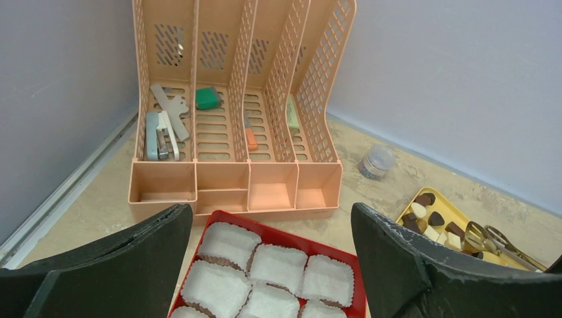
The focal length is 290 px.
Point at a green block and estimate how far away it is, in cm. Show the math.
Position in the image: (207, 97)
Opposite edges: (196, 100), (219, 96)
Apparent size = √((219 − 196)² + (100 − 96)²) = 23 px
True size ≈ 4.8 cm
Distance from the camera = focal length × true size ÷ apparent size = 290 × 4.8 ÷ 23 = 60.5 cm
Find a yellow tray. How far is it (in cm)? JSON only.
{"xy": [451, 214], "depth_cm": 61.9}
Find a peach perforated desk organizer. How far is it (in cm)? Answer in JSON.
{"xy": [258, 49], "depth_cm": 56.0}
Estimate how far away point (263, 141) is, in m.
0.580
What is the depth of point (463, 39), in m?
0.521
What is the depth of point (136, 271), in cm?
9.2
